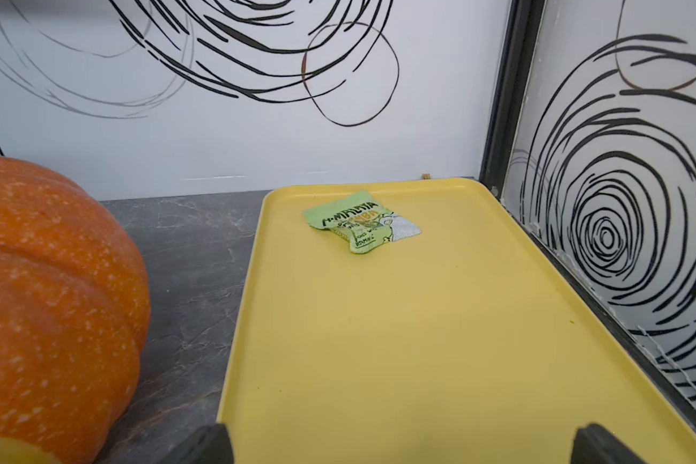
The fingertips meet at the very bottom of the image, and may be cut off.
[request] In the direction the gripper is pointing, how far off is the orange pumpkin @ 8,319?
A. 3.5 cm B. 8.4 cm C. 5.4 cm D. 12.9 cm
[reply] A
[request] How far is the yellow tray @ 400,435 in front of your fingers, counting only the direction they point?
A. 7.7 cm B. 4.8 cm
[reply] A
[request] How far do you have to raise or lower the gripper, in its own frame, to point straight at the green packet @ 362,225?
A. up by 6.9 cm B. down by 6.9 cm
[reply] B
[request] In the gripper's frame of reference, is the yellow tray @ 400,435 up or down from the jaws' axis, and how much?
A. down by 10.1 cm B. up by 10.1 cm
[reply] A
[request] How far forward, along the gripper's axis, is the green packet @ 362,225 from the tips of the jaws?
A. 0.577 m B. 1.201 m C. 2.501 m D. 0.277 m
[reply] D
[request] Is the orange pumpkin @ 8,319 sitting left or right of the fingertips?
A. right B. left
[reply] B
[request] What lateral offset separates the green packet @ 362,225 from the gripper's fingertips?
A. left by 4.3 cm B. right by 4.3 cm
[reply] A
